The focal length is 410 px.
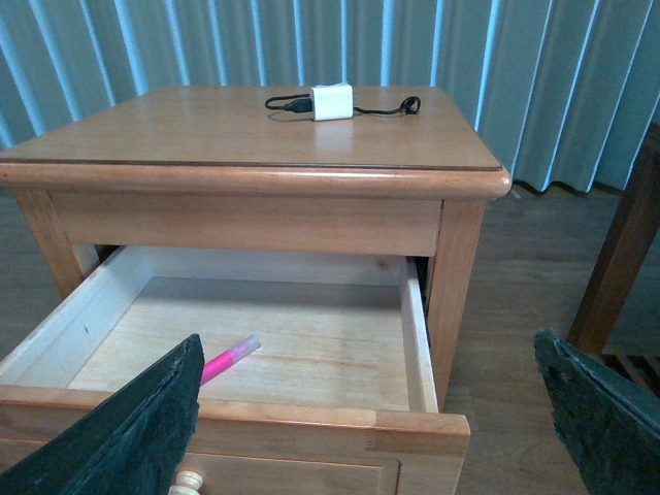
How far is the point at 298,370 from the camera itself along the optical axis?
1.370 ft

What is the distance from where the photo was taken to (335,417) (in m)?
0.250

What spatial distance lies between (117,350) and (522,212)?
127.0cm

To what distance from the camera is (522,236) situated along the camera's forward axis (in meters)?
1.213

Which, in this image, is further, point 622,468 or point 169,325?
point 169,325

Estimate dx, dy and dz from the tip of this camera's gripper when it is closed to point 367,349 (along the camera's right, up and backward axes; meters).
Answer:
(0.032, -0.081, -0.340)

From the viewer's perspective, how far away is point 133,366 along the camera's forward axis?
425mm

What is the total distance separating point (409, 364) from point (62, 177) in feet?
1.200

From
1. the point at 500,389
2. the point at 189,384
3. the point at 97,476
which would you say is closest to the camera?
the point at 97,476

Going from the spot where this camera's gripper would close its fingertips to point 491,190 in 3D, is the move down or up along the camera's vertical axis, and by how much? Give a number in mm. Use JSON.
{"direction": "up", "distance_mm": 75}

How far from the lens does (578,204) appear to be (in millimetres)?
1398

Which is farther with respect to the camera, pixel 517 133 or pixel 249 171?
pixel 517 133

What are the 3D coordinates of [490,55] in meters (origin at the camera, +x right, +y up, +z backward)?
(0.490, 0.606, -1.250)

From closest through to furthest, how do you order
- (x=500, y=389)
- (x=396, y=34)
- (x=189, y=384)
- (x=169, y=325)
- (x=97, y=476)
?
1. (x=97, y=476)
2. (x=189, y=384)
3. (x=169, y=325)
4. (x=500, y=389)
5. (x=396, y=34)

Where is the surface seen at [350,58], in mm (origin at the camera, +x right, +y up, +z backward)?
(60, 598, -1258)

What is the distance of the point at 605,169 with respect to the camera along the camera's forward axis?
140.2 centimetres

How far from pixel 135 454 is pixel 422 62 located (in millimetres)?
1374

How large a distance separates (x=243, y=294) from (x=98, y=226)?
186mm

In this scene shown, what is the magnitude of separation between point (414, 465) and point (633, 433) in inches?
8.45

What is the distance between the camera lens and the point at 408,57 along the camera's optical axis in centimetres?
125.0

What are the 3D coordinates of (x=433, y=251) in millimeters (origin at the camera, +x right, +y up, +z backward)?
(98, 1, -392)

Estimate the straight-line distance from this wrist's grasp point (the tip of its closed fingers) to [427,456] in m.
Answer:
0.192

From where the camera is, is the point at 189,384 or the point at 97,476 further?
the point at 189,384

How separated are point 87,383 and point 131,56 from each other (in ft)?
3.750

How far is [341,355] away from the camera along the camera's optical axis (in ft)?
1.423

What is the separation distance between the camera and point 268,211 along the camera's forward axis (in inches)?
15.02

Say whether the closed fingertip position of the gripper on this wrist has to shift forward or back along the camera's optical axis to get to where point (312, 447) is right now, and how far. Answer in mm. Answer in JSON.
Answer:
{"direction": "forward", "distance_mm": 158}
